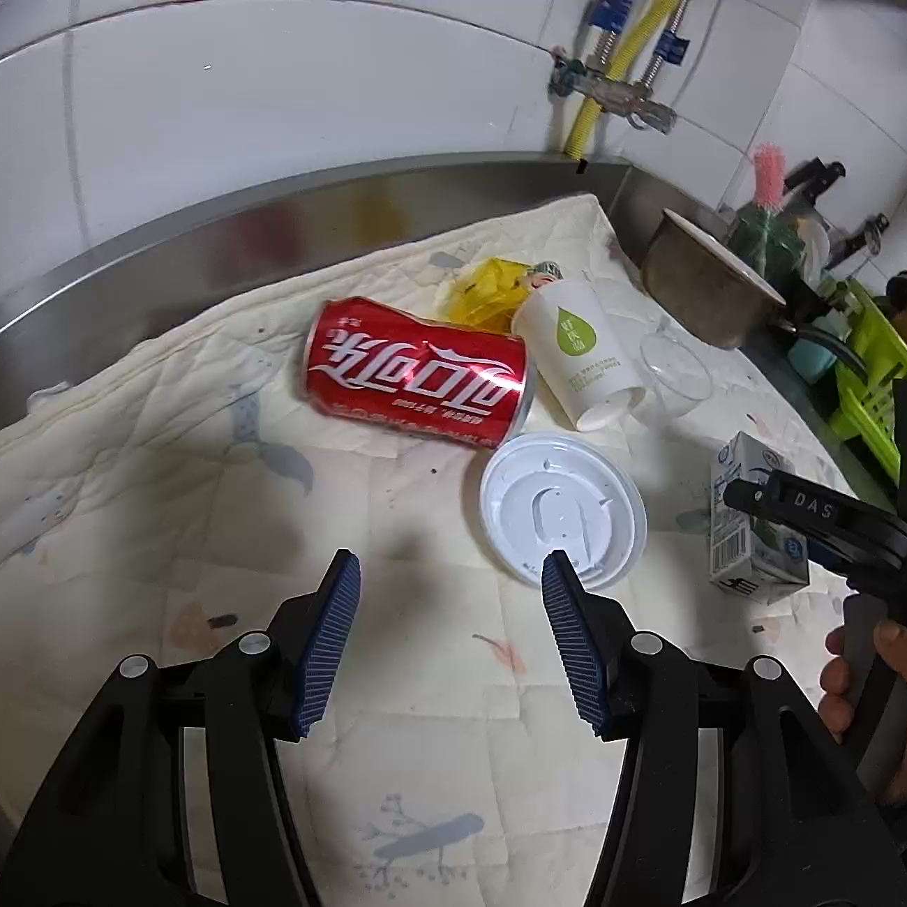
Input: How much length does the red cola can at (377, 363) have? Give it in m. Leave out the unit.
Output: 0.111
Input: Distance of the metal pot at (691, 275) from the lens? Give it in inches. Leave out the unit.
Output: 14.9
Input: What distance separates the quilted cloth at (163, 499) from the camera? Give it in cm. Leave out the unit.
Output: 17.8
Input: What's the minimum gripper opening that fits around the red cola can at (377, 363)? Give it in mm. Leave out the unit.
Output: 55
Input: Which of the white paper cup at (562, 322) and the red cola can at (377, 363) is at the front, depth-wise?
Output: red cola can
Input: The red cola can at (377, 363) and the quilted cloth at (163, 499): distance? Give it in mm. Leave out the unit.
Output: 127
